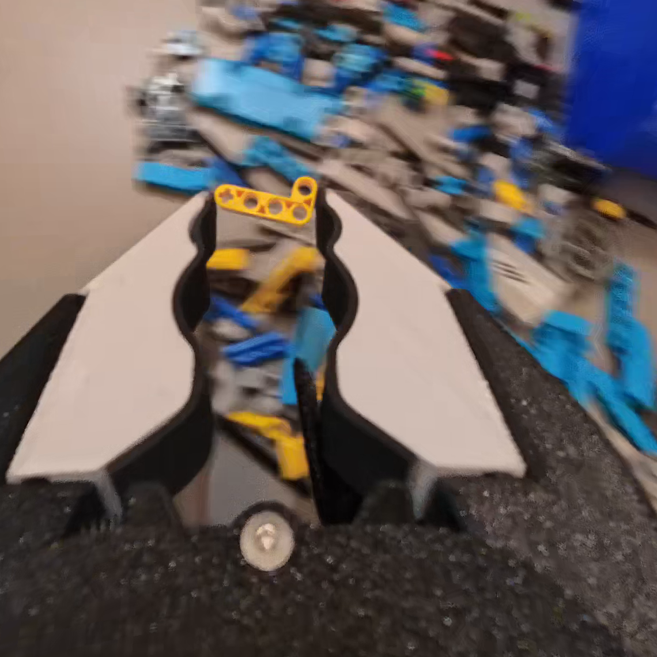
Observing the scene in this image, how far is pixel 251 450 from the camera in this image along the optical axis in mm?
188

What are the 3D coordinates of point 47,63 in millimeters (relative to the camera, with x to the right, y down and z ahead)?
(-118, -111, 165)

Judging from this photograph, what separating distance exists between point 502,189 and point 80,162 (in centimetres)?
18.5

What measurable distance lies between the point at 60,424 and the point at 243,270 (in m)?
0.122

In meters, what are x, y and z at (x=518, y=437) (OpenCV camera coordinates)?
(0.026, 0.014, 0.074)

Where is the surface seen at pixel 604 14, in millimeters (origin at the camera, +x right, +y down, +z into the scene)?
(131, -152, 214)

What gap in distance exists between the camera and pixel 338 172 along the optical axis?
0.635ft

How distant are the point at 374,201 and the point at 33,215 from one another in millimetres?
140

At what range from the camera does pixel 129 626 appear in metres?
0.049

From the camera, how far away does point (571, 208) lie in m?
0.224

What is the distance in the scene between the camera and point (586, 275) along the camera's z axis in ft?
0.717

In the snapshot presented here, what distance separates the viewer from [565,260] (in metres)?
0.220

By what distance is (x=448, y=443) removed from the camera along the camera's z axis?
0.072 meters

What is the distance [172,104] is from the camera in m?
0.176

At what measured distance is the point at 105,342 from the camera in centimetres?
7.9
